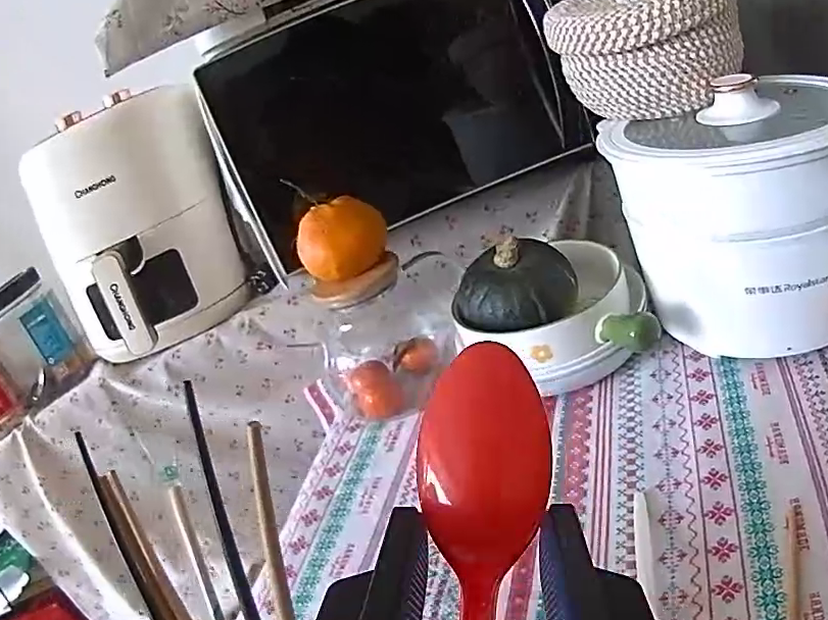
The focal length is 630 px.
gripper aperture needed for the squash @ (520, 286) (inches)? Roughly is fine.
4 inches
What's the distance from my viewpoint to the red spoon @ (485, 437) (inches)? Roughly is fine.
5 inches
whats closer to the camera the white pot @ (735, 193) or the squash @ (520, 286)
The white pot
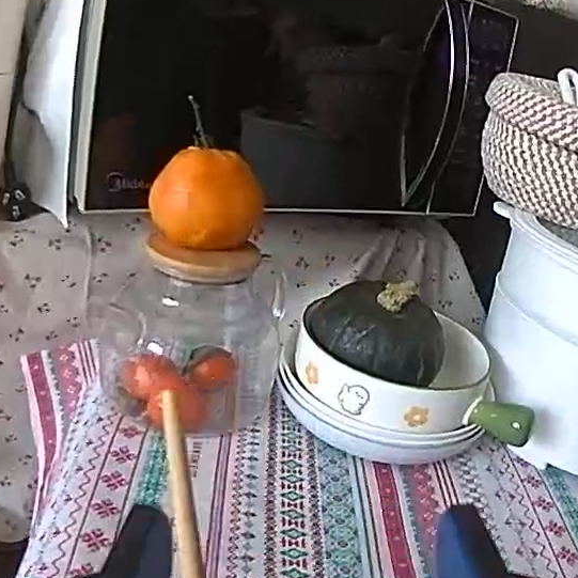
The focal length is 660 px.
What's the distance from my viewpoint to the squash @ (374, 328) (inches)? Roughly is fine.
18 inches
